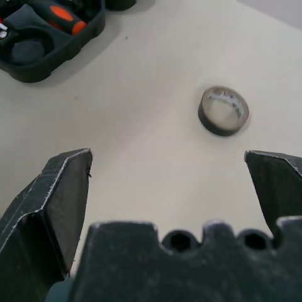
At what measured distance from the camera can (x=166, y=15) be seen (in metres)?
0.33

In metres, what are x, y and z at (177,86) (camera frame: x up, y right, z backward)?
(0.075, 0.031, -0.289)

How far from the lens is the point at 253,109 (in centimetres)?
28.4

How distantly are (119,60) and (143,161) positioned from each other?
5.17 inches

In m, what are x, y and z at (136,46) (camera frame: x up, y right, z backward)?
(0.128, -0.017, -0.308)

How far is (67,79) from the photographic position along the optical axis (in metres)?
0.28

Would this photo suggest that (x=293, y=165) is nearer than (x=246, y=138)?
Yes

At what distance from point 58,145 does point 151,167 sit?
0.305ft

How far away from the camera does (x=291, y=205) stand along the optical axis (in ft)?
0.24

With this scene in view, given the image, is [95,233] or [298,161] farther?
[298,161]

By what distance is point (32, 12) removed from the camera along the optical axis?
0.28 meters

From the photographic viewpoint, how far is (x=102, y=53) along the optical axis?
0.30 meters

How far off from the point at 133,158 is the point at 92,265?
0.20 meters

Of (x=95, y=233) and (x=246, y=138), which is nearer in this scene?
(x=95, y=233)

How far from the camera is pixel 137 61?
29.8cm

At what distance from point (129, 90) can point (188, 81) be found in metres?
0.07

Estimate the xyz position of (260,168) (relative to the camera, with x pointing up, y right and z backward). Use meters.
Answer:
(-0.006, 0.041, -0.093)

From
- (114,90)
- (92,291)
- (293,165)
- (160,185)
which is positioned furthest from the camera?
(114,90)

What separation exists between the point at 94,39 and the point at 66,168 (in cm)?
27.6

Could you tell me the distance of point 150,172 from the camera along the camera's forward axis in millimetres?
244

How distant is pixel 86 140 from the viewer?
0.826 feet

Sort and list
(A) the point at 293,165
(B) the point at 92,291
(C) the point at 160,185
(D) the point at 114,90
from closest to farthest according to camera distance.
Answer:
(B) the point at 92,291
(A) the point at 293,165
(C) the point at 160,185
(D) the point at 114,90

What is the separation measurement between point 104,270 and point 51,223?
0.02m
